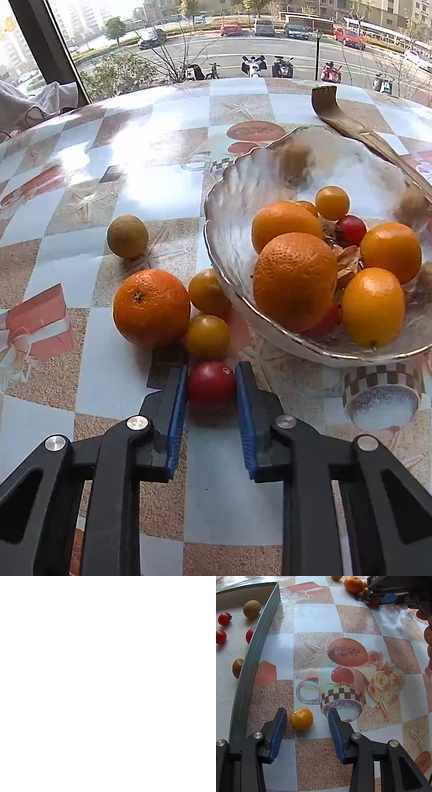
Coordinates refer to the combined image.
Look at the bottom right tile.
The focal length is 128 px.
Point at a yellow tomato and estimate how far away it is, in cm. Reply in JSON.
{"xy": [301, 718], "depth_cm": 10.8}
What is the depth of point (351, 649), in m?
0.152
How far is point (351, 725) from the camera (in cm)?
12.3
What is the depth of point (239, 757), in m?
0.061
